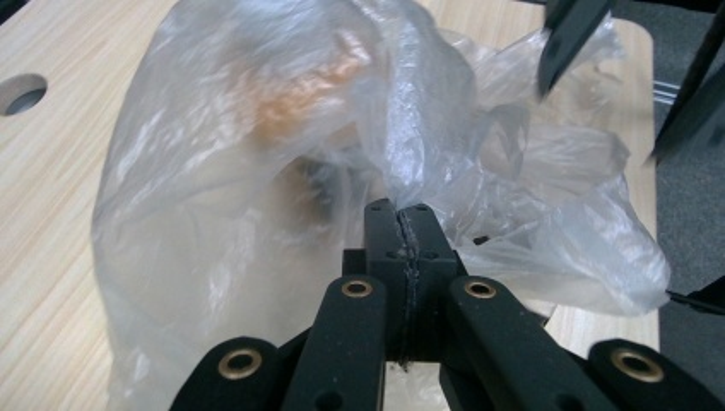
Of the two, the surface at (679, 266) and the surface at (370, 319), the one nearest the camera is the surface at (370, 319).
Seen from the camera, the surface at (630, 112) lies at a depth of twenty-nine centimetres.
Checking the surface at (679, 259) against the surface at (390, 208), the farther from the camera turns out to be the surface at (679, 259).
